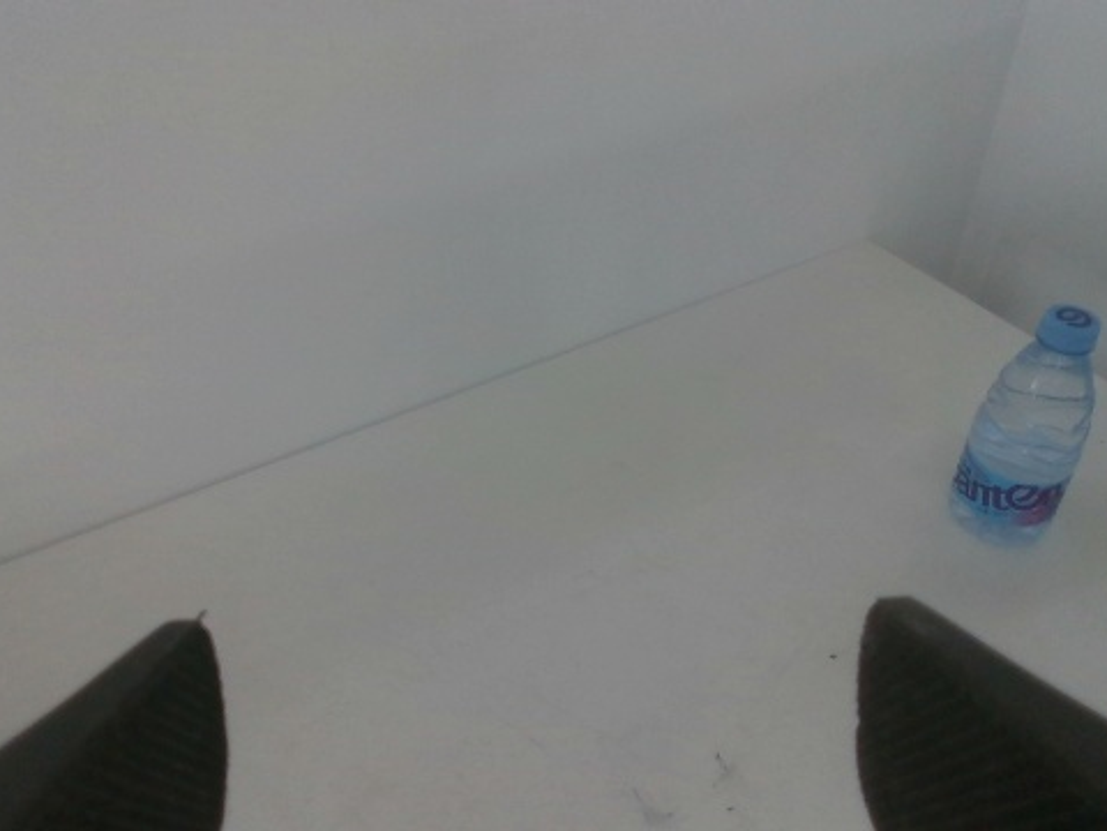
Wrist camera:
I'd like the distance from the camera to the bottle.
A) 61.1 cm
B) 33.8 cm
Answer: A
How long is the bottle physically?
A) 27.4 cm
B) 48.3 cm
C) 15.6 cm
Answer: C
